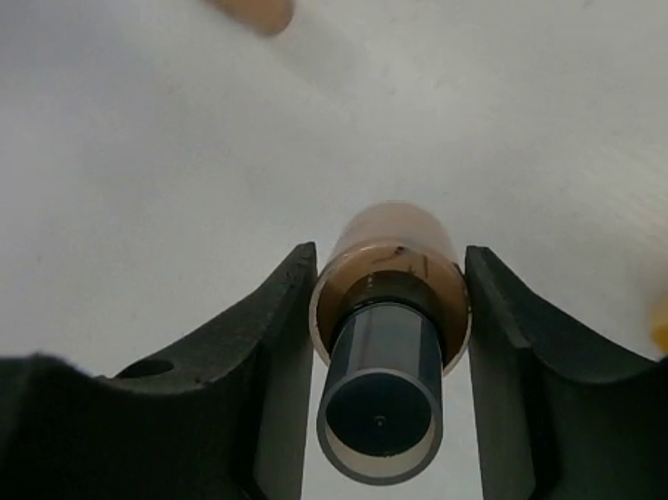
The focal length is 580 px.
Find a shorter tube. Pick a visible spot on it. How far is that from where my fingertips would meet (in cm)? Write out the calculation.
Where the fingertips would meet: pixel (389, 259), depth ≈ 14.9 cm
Shorter tube: pixel (381, 400), depth ≈ 9.4 cm
Forward = object depth - fingertip depth = 9.4 - 14.9 = -5.5 cm
Right of the fingertips ≈ 0.0 cm
Down from the fingertips ≈ 1.5 cm
Total distance = sqrt(forward^2 + right^2 + down^2) = sqrt((-5.5)^2 + 0.0^2 + 1.5^2) = 5.7 cm
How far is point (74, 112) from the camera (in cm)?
37.2
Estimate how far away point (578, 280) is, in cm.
26.5
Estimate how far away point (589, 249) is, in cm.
26.5
